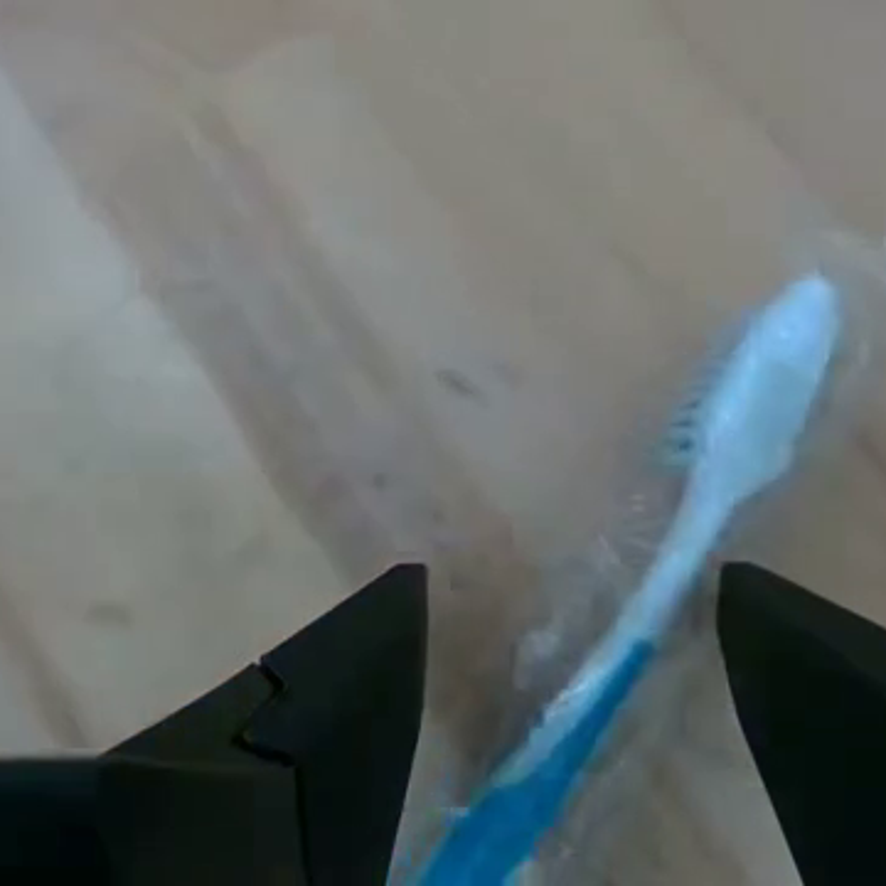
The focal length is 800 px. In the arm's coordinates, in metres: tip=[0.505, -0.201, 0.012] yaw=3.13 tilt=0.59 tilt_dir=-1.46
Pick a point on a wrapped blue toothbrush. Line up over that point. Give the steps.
Wrapped blue toothbrush: at (687, 542)
Where the gripper would land: (569, 594)
Offset right in the image ≈ 0.017 m
Offset up in the image ≈ 0.006 m
Image right, in the arm's axes = (cos(yaw), sin(yaw)) = (cos(3.13), sin(3.13)) = (-1.000, 0.012)
Image up, in the arm's axes = (-sin(yaw), cos(yaw)) = (-0.012, -1.000)
Move = offset right × image right + offset up × image up = 0.017 × (-1.000, 0.012) + 0.006 × (-0.012, -1.000) = (-0.017, -0.006) m
Goal = tip + move = (0.505, -0.201) + (-0.017, -0.006) = (0.488, -0.207) m
Distance to move = √((-0.017)² + (-0.006)²) = 0.018 m
Lined up before moving (within 0.02 m)? 0.018 < 0.02, so yes
